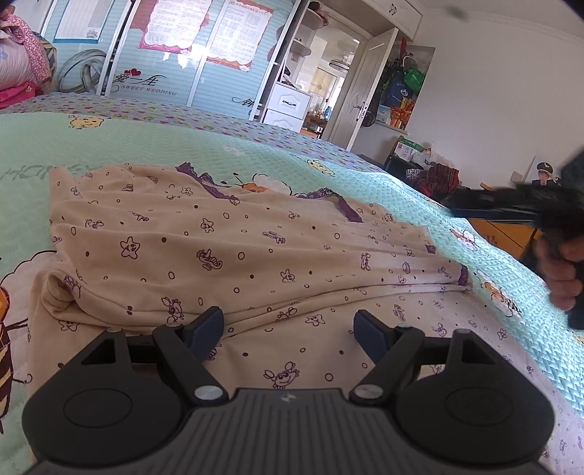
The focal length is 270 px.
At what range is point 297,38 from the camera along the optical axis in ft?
6.625

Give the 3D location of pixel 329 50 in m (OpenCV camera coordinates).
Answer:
(0.753, -3.530, 3.916)

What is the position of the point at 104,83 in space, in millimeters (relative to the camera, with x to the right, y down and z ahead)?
(-1339, -1191, 1373)

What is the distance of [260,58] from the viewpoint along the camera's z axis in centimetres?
181.2

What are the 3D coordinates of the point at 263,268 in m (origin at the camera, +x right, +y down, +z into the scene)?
(-0.016, 0.014, 0.177)

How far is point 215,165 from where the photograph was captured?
38.1 cm

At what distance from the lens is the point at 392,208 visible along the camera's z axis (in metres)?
0.574

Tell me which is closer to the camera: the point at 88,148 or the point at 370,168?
the point at 88,148

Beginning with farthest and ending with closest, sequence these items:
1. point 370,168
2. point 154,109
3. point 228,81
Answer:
point 228,81 > point 370,168 > point 154,109

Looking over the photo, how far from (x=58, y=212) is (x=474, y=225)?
5.688ft

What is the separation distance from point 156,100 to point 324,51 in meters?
3.696

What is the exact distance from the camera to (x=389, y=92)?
235.4cm

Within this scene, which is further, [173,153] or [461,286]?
[173,153]

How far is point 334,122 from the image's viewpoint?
291.7 centimetres

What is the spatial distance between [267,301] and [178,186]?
0.525ft

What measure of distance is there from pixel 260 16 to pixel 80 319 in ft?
7.806

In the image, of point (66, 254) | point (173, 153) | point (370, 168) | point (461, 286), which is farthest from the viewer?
point (370, 168)

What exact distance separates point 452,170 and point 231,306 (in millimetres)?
1992

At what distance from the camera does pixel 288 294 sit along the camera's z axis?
6.48 inches

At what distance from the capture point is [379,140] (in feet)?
8.387

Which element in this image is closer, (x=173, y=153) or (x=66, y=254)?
(x=66, y=254)

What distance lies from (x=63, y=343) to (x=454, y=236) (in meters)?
0.731

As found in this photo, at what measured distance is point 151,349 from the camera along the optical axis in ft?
0.275
